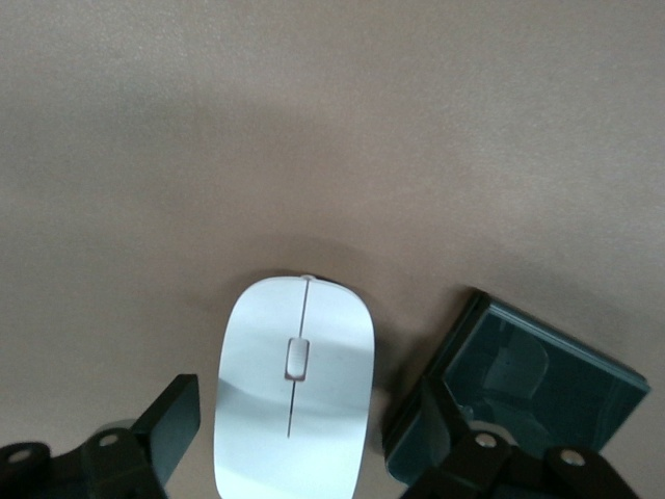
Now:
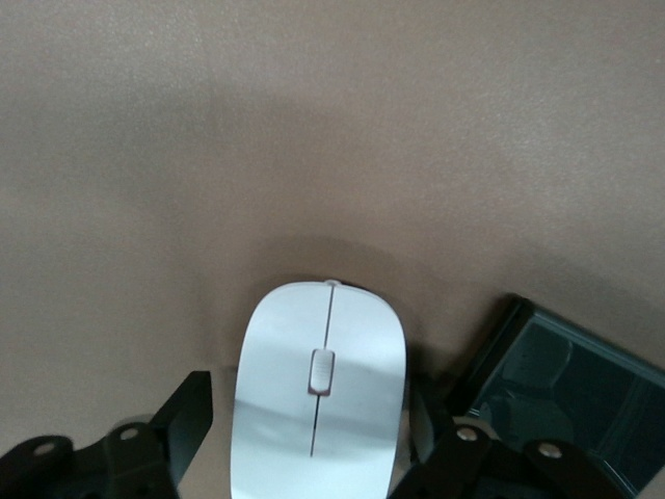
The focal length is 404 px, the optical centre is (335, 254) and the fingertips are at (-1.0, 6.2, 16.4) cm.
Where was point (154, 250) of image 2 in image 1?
[143, 247]
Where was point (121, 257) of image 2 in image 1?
[111, 254]
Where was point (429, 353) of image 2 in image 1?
[396, 342]
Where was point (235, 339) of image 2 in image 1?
[218, 330]
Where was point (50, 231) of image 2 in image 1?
[45, 230]
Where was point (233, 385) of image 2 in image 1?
[216, 371]
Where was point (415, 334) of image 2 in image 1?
[383, 324]
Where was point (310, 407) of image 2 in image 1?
[286, 391]
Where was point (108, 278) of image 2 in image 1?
[99, 274]
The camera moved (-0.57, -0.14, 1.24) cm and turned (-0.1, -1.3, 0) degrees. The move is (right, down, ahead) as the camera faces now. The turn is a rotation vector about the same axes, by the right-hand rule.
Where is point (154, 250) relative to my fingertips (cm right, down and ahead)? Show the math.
In image 1: (143, 247)
Lens distortion: small
Corrected for the turn = (143, 247) rotated by (0.1, 1.3, 0) degrees = (154, 246)
Parallax in y = 246 - 250 = -4 px, too small to triangulate
Depth by eye: about 14.4 cm
Right of the camera = (x - centre x) * depth / focal length = (154 - 335) * 14.4 / 404 = -6.5 cm
Down from the camera = (y - centre y) * depth / focal length = (250 - 254) * 14.4 / 404 = -0.1 cm
From the fingertips = (right, down, depth) - fingertips = (-6.5, -0.1, 14.4) - (-1.0, 6.2, 16.4) = (-5.5, -6.3, -2.0) cm
If I closed now, would that point be between the fingertips? no
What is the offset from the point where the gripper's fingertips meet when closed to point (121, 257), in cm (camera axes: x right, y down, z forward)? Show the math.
In image 1: (111, 254)
Lens distortion: small
Corrected for the turn = (111, 254) rotated by (0.1, 1.3, 0) degrees = (123, 253)
Parallax in y = 253 - 257 = -4 px, too small to triangulate
Depth by eye: about 14.6 cm
Right of the camera = (x - centre x) * depth / focal length = (121 - 335) * 14.6 / 404 = -7.7 cm
Down from the camera = (y - centre y) * depth / focal length = (257 - 254) * 14.6 / 404 = 0.1 cm
From the fingertips = (right, down, depth) - fingertips = (-7.7, 0.1, 14.6) - (-1.0, 6.2, 16.4) = (-6.7, -6.1, -1.8) cm
If I closed now, would that point be between the fingertips? no
